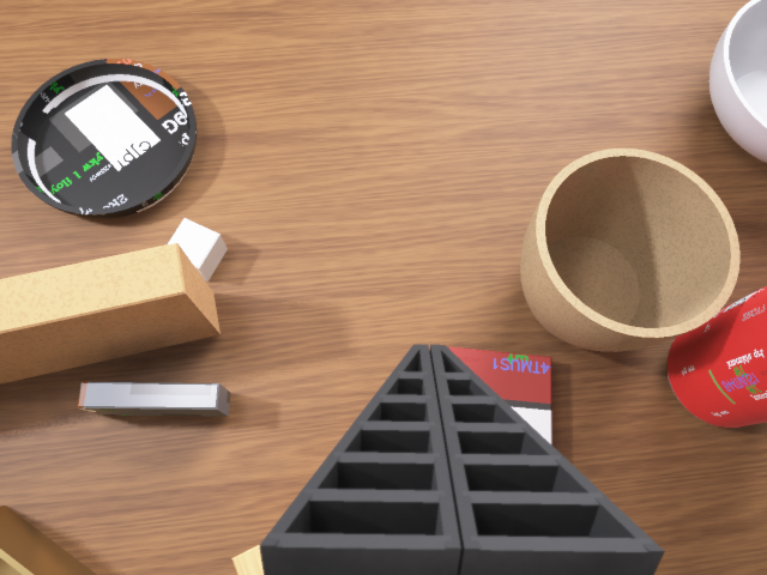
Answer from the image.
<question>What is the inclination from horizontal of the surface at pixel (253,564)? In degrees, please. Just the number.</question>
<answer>0</answer>
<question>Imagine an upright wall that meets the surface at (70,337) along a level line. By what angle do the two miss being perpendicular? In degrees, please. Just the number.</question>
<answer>90</answer>
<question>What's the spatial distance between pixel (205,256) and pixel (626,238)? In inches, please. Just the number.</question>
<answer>8</answer>
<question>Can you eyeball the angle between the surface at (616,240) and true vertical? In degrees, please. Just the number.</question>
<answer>22</answer>
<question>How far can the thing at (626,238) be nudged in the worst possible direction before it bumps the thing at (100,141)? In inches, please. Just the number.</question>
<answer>7</answer>
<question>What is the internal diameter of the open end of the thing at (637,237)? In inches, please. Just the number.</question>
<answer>3</answer>
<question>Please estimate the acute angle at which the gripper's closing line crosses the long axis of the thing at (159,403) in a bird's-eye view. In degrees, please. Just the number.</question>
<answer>0</answer>
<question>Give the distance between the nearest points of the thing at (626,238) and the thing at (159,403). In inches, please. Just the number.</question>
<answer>6</answer>
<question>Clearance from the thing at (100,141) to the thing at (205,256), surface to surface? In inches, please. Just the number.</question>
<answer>1</answer>
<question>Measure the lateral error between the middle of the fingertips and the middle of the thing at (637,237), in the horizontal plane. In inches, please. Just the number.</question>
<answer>5</answer>
